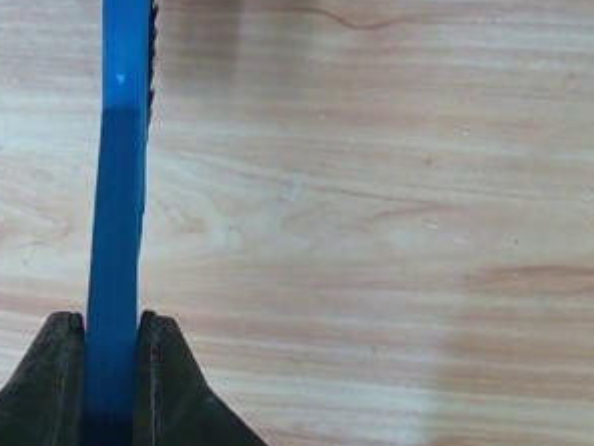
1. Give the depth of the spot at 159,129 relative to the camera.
Estimated at 28.3cm.
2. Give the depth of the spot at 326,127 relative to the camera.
Estimated at 28.0cm.
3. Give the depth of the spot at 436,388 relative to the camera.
Estimated at 34.2cm.
